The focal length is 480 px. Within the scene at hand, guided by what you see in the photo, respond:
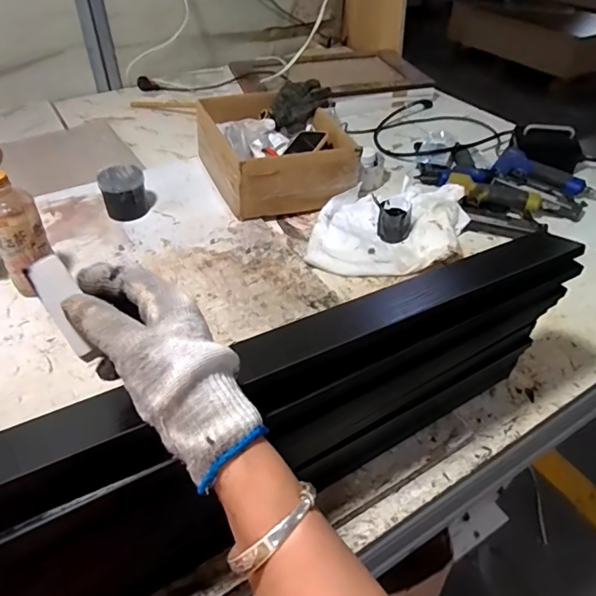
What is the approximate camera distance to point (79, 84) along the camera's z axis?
1.319m

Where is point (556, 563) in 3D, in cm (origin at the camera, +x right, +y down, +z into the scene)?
(66.0, 67.6, 128.1)

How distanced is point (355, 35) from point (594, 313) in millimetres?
1382

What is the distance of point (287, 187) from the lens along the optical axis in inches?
34.99

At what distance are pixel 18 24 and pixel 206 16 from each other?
19.61 inches

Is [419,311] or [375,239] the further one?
[375,239]

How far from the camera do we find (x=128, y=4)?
1.245 meters

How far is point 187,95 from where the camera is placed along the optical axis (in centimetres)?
135.6

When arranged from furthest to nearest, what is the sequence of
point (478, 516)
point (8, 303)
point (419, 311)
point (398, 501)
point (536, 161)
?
point (478, 516) > point (536, 161) > point (8, 303) > point (398, 501) > point (419, 311)

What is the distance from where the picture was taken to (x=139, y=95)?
53.38 inches

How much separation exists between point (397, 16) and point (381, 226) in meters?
0.964

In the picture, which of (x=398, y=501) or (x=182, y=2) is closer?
(x=398, y=501)

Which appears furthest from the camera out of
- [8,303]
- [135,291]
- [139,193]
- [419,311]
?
[139,193]

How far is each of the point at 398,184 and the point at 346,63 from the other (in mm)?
660

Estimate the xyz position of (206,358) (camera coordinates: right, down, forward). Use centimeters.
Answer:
(-5.4, 3.5, 28.3)

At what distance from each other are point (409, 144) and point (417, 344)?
864 mm

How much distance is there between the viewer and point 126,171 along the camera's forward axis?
902mm

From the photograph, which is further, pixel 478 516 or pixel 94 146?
pixel 478 516

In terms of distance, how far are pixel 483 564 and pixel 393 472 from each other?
100.0 centimetres

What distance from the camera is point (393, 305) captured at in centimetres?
43.5

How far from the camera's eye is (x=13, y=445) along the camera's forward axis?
329 mm

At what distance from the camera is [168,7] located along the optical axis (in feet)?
3.996

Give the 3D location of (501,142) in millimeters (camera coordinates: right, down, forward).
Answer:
(489, -374, 1157)
